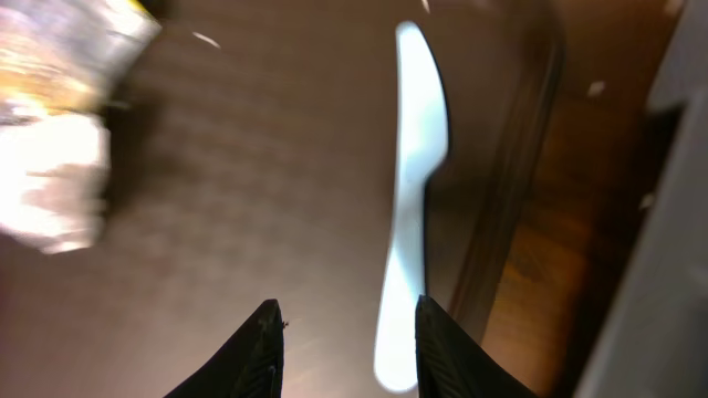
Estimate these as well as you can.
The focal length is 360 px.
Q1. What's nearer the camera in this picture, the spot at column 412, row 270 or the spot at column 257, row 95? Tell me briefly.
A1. The nearer one is the spot at column 412, row 270.

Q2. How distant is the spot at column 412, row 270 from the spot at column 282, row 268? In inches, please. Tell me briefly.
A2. ~2.5 in

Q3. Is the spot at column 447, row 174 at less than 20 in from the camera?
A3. Yes

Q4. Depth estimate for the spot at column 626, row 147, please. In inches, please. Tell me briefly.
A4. 6.5 in or so.

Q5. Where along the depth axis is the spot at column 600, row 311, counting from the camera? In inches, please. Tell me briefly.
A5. Looks like 6.2 in.

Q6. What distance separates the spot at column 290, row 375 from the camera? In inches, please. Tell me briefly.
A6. Roughly 6.8 in from the viewpoint.

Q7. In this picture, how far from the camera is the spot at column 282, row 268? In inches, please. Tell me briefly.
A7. It's about 7.1 in away.

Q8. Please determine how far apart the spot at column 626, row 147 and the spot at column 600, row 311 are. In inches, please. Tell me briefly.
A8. Somewhere around 3.0 in.

